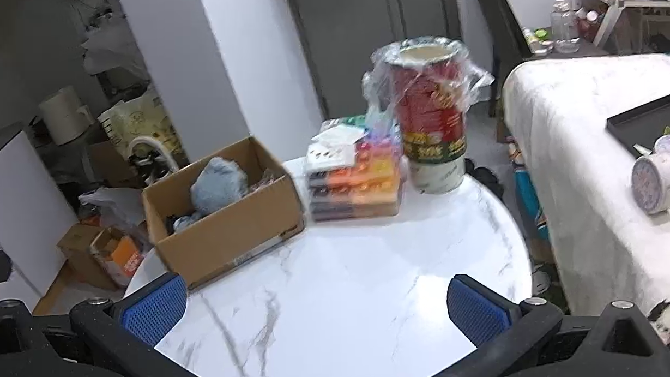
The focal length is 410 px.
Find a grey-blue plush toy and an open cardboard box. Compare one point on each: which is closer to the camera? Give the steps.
Grey-blue plush toy: pixel (217, 185), depth: about 58.8 cm
Open cardboard box: pixel (244, 222), depth: about 52.8 cm
Compare the depths: 52.8 < 58.8
Closer: open cardboard box
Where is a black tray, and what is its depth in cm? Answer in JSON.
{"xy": [656, 120], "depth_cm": 88.2}
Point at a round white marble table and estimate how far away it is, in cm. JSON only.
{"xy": [358, 298], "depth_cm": 46.7}
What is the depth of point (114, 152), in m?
1.740
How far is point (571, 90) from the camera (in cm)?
114.2
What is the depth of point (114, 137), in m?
1.308
